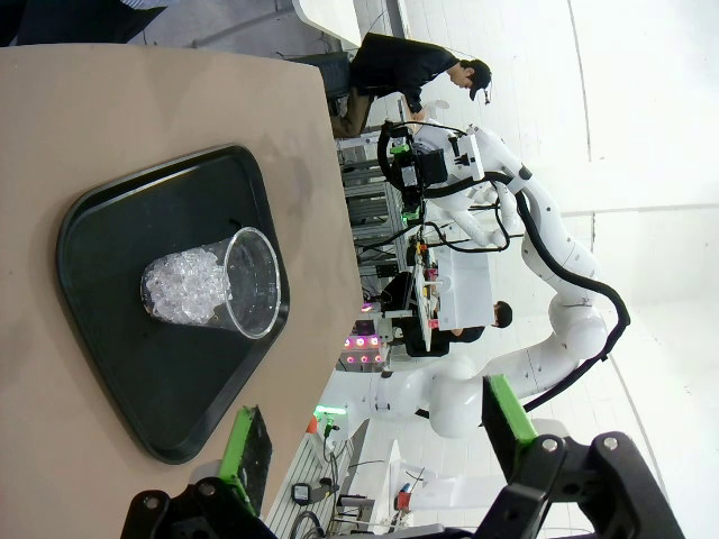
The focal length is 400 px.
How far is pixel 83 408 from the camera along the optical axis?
25.3 cm

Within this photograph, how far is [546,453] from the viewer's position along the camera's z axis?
9.5 centimetres

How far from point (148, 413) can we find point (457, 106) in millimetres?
3844

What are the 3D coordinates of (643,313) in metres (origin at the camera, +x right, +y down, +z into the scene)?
(3.016, 0.247, 3.742)

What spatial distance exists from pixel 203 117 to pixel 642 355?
3928 mm

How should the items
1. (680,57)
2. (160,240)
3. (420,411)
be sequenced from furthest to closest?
(680,57) → (420,411) → (160,240)

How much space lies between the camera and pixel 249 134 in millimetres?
518

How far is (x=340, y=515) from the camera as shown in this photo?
116.0 cm

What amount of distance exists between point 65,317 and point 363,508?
1.18m

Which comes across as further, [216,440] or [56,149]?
[216,440]

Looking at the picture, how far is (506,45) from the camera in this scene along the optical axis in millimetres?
3112

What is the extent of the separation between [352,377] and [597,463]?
905 millimetres

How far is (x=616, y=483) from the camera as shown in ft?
0.27

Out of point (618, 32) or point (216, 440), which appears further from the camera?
point (618, 32)

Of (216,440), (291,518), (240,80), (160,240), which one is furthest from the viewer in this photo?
(291,518)

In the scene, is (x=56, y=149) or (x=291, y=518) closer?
(x=56, y=149)

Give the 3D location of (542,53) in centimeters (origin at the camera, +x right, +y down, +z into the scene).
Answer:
(159.4, -218.3, 303.8)

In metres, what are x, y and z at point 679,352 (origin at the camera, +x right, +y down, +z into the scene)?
(2.909, 0.568, 2.983)

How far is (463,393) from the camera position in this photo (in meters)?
0.85

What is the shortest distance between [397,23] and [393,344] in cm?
300.8

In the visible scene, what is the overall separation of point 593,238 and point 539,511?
4.34m

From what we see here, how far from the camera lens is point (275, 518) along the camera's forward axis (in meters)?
0.75

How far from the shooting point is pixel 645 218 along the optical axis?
3445 mm
